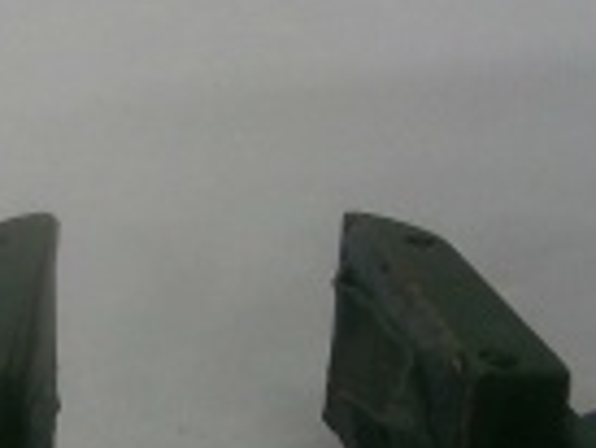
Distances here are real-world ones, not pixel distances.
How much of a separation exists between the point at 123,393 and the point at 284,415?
23mm

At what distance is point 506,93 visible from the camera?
0.493 feet

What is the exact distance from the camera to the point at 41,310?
0.083 meters

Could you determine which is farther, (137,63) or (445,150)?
(137,63)

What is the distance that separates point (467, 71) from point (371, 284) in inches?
2.86

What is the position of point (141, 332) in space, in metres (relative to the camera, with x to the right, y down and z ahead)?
(-0.023, 0.016, 0.138)

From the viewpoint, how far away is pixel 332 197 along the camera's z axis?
145mm

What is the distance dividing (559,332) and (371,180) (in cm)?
3.4

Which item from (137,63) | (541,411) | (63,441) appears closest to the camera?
(541,411)

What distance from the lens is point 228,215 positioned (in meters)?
0.147

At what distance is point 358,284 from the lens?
9.3 cm

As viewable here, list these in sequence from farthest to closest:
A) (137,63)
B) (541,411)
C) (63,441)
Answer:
(137,63) > (63,441) > (541,411)

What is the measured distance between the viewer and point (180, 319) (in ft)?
0.454

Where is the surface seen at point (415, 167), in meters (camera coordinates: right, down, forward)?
(0.016, -0.008, 0.146)

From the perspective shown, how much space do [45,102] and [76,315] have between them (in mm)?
45

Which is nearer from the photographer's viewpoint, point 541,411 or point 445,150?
point 541,411

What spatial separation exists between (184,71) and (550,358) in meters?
0.103

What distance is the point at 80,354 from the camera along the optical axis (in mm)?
137

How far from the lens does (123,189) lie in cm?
15.2

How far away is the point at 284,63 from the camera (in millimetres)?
161

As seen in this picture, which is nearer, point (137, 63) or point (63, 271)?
point (63, 271)

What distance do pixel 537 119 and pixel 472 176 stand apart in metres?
0.013

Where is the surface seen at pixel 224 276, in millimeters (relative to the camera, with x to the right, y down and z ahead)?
(-11, 8, 141)
